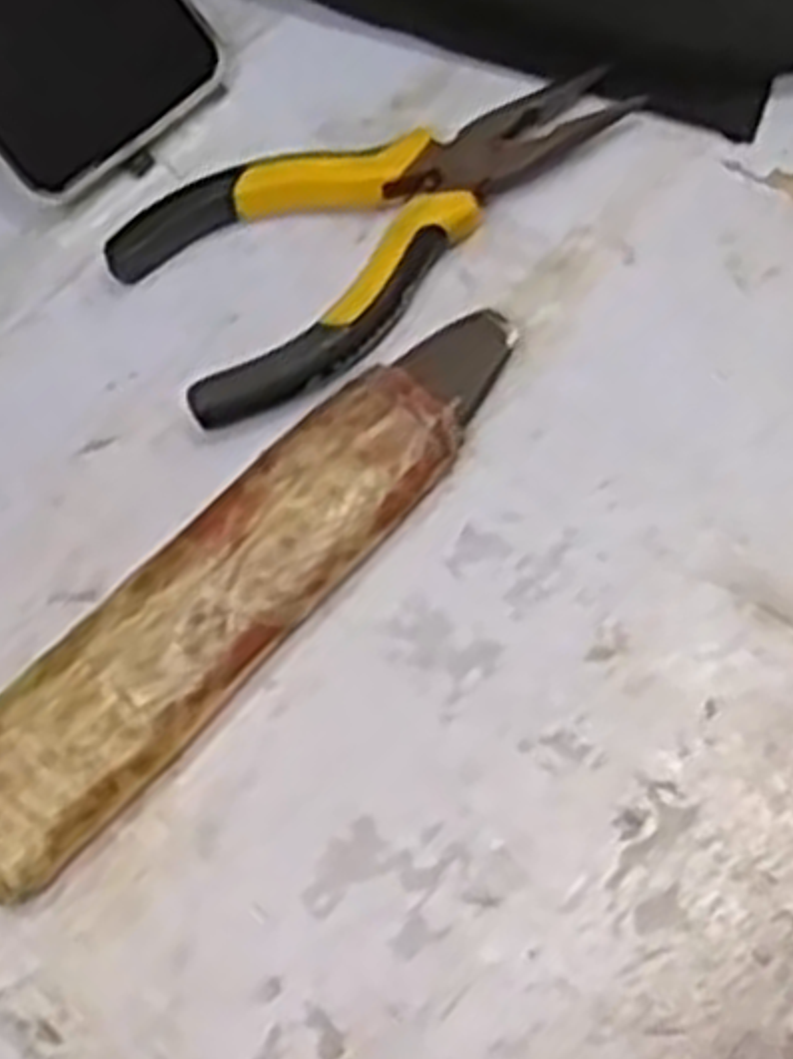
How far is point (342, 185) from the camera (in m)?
0.44
